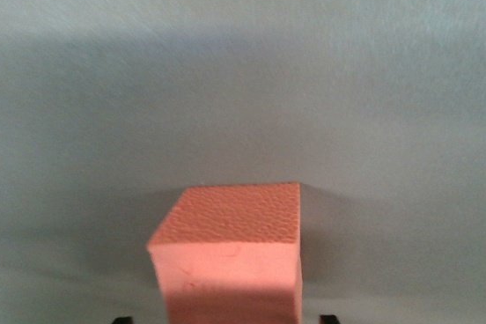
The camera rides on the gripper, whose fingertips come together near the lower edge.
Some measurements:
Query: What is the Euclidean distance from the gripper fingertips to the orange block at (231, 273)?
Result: Estimated at 1.4 inches.
